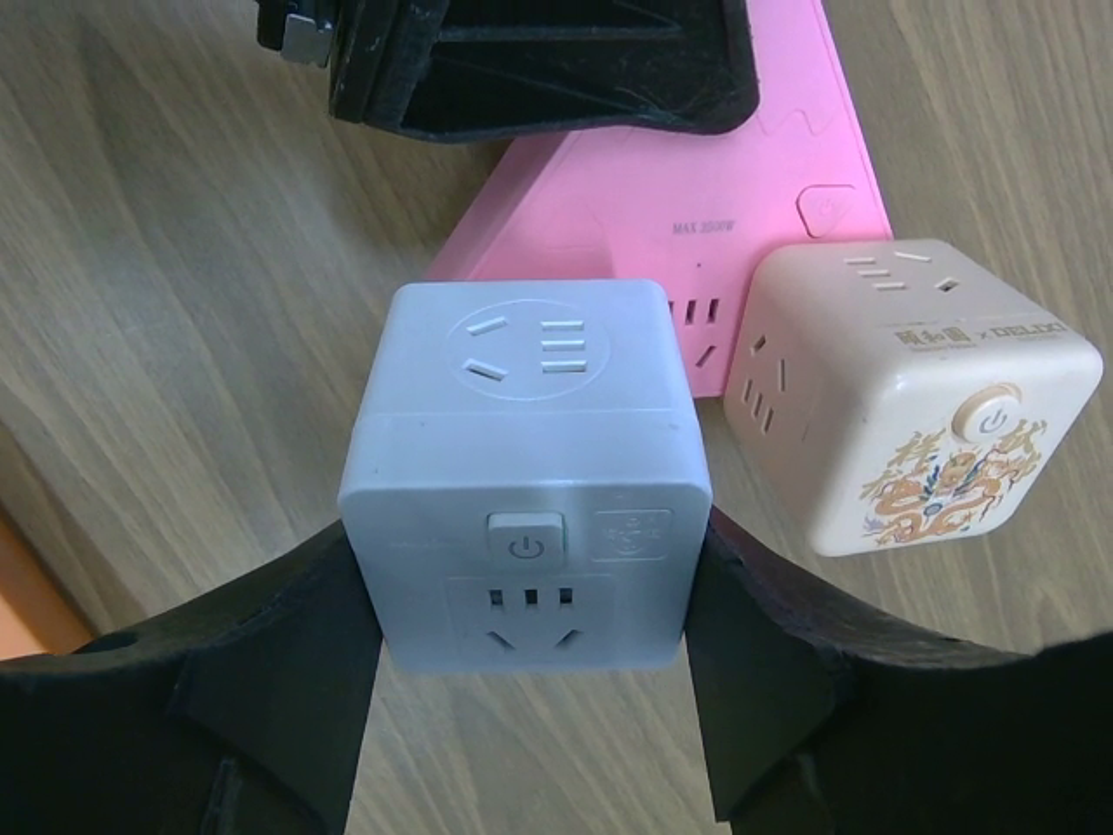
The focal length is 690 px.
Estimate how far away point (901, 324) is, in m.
0.140
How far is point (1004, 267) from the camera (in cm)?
24.3
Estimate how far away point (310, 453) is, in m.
0.205
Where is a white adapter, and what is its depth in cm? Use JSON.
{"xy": [906, 392], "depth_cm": 13.0}
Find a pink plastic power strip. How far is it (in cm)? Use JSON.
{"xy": [673, 209], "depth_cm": 16.3}
